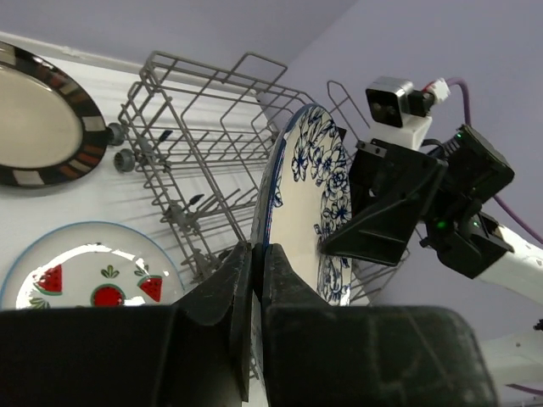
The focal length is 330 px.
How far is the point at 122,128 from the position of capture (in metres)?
0.502

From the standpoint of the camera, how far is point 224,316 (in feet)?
0.213

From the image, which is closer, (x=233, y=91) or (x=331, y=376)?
(x=331, y=376)

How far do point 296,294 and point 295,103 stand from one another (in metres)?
0.928

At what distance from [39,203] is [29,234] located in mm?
44

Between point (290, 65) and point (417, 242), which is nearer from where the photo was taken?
point (417, 242)

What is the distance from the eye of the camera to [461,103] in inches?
28.81

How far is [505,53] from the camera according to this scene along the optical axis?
67.9cm

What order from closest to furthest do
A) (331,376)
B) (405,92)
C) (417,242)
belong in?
1. (331,376)
2. (405,92)
3. (417,242)

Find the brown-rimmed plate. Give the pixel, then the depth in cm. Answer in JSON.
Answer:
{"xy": [41, 119], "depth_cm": 44.4}

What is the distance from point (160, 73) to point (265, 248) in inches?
27.01

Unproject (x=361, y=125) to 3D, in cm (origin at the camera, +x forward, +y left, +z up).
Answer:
(86.3, -22.7, 21.7)

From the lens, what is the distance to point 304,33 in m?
0.844

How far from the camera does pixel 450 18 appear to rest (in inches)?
28.41

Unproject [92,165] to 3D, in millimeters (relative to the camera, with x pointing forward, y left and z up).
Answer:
(447, 247, 58)

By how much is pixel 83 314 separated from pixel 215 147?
0.691 m

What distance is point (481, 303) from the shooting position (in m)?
0.772

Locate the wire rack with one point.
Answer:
[170, 110]

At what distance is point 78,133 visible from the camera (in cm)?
46.9
